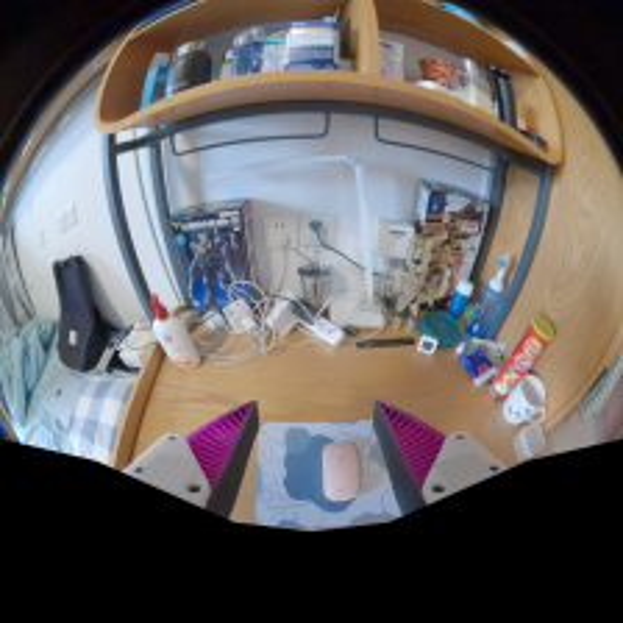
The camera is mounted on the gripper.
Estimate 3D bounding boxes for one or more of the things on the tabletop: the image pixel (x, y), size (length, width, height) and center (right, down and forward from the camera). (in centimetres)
1. white power strip: [326, 329], [8.3, 4.2, 5.0], [3.9, 5.7, 58.5] cm

